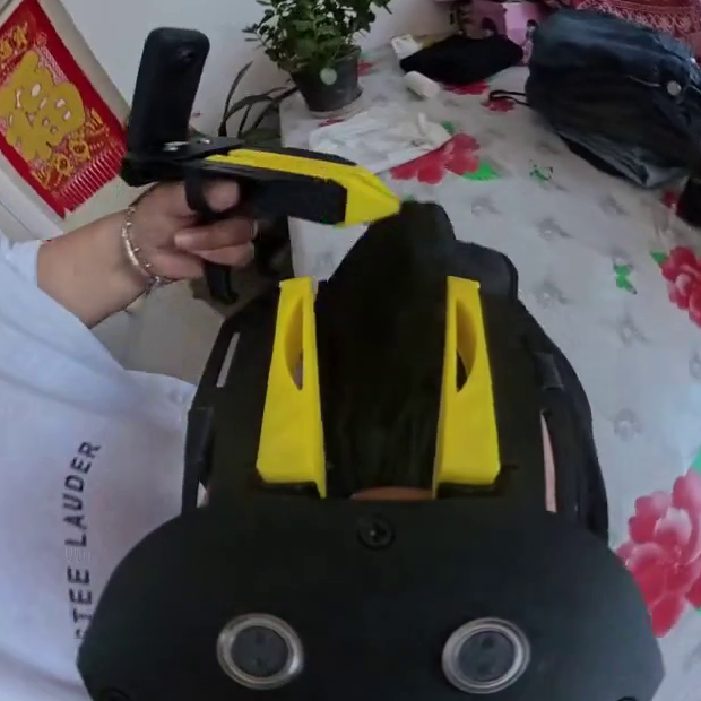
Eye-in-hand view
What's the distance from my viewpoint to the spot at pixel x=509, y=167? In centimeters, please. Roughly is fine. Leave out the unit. 52
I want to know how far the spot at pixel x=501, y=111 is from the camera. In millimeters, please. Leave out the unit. 605
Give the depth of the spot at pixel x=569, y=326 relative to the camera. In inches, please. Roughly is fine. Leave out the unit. 15
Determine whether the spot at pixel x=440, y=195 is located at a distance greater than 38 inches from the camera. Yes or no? No
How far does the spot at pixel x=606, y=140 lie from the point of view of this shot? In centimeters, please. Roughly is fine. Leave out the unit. 42
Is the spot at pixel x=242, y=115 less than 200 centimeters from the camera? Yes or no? Yes
